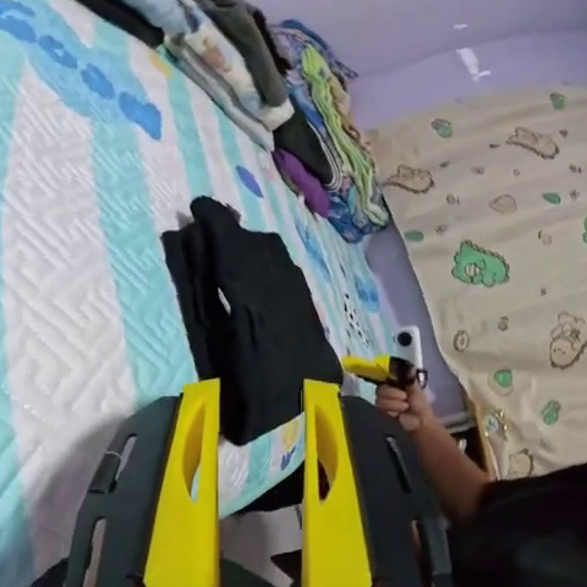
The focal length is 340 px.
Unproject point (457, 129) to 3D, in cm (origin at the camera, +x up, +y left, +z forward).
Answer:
(116.0, -109.7, 211.7)

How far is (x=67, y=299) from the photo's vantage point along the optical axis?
0.732 feet

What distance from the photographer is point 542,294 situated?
5.825ft

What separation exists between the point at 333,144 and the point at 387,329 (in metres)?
1.150

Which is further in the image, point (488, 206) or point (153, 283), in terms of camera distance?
point (488, 206)

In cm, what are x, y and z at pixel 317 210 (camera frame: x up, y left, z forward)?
(34.3, -9.9, 142.5)

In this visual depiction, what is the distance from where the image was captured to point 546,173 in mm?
1852

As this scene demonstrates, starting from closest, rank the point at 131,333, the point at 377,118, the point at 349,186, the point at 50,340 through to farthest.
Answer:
the point at 50,340, the point at 131,333, the point at 349,186, the point at 377,118

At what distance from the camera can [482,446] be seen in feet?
4.318

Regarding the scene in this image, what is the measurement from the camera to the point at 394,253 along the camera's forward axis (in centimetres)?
228.6

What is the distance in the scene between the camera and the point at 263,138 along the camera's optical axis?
39.21 inches

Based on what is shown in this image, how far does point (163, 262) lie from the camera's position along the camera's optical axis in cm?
35.7

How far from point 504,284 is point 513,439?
0.922m

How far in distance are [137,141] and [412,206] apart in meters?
1.994

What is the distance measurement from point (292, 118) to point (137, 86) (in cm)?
84.5

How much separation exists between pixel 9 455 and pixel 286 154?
1.122 m

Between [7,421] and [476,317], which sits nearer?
[7,421]

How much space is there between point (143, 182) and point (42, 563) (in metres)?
0.394

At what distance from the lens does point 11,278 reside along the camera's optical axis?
184mm

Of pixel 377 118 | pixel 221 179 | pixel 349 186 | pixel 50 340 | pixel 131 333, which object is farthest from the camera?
pixel 377 118

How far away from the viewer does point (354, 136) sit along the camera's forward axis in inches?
73.96

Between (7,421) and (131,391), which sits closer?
(7,421)

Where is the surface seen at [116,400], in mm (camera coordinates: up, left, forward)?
(-74, 132, 224)
